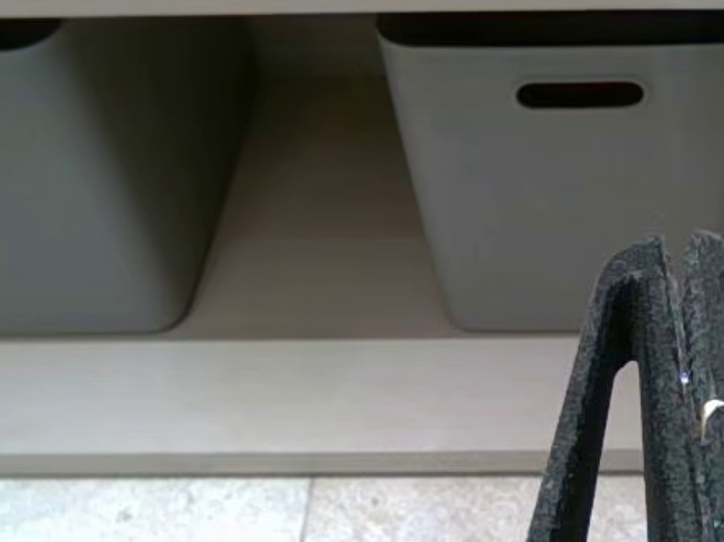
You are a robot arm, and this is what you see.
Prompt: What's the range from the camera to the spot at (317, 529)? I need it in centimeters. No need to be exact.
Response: approximately 83 centimeters

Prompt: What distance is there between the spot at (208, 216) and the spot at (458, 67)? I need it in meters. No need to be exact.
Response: approximately 0.38 meters

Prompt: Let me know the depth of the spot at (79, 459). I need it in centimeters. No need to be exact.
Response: approximately 88 centimeters

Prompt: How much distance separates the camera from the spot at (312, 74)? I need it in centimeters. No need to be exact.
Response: approximately 112 centimeters

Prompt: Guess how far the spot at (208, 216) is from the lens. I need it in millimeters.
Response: approximately 971 millimeters

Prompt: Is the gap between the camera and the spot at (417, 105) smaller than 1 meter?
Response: yep

